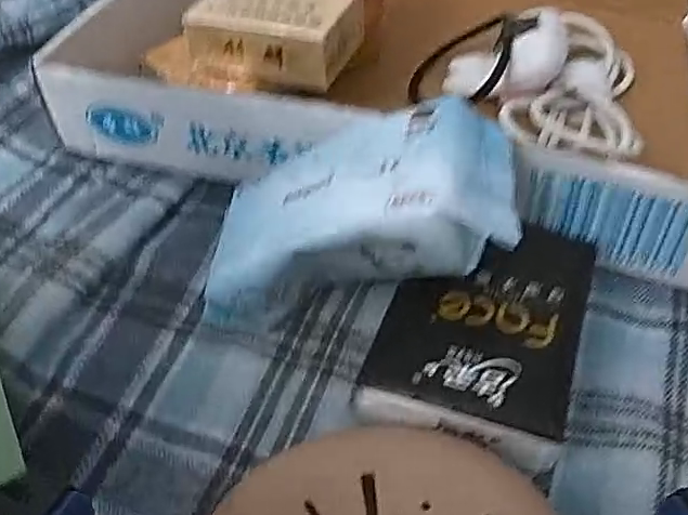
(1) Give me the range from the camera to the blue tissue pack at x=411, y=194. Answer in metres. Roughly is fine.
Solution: 0.14 m
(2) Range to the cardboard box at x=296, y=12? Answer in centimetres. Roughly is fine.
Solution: 21 cm
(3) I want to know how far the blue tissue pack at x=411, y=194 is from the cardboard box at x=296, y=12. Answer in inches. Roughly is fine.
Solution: 4 in
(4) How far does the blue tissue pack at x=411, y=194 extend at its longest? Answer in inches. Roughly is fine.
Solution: 3 in
